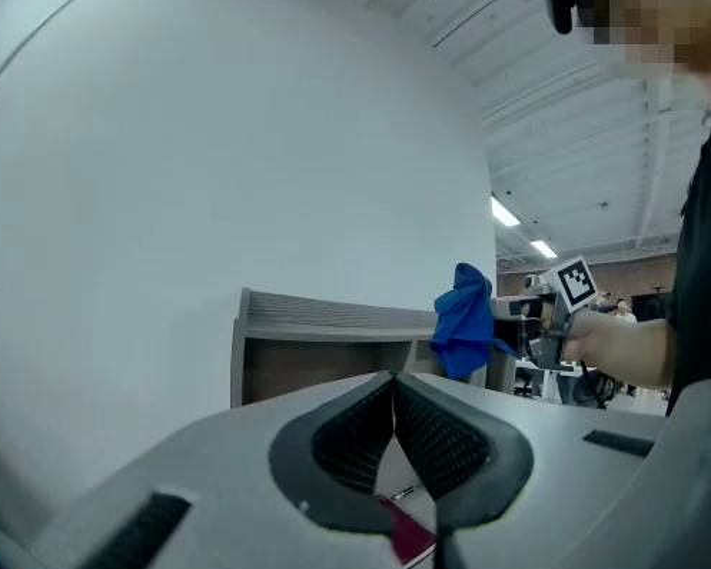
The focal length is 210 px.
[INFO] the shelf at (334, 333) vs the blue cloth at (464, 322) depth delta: 71 mm
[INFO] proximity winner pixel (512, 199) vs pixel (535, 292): pixel (535, 292)
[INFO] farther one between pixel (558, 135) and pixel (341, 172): pixel (558, 135)
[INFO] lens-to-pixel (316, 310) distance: 446 mm
